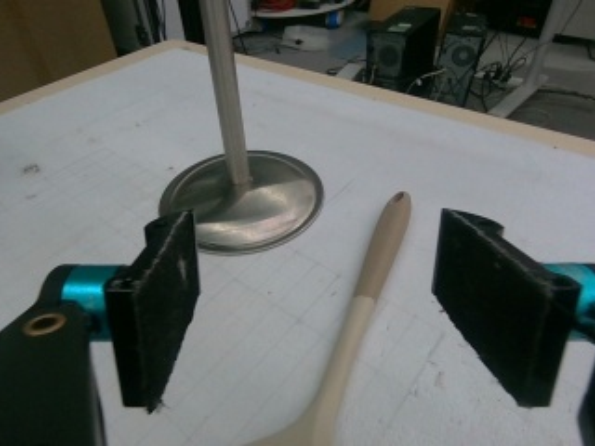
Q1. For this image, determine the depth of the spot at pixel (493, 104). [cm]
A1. 181.1 centimeters

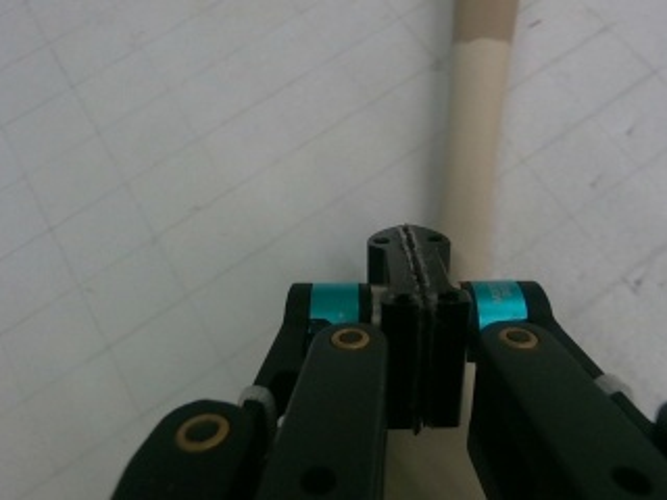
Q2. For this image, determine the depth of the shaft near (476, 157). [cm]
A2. 12.1 centimeters

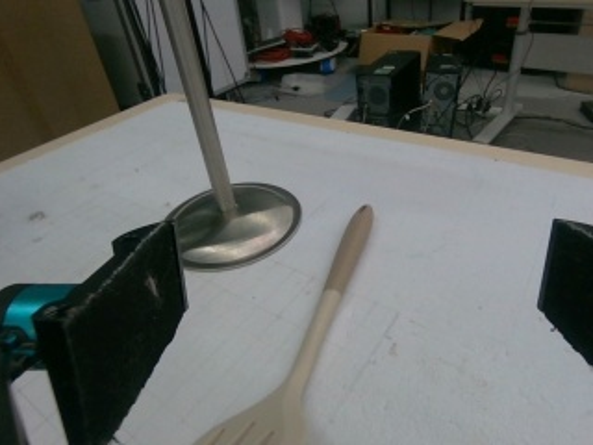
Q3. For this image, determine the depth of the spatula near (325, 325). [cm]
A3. 29.0 centimeters

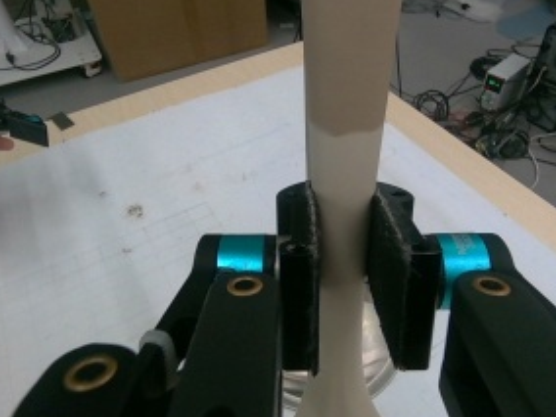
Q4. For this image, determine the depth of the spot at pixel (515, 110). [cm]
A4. 157.7 centimeters

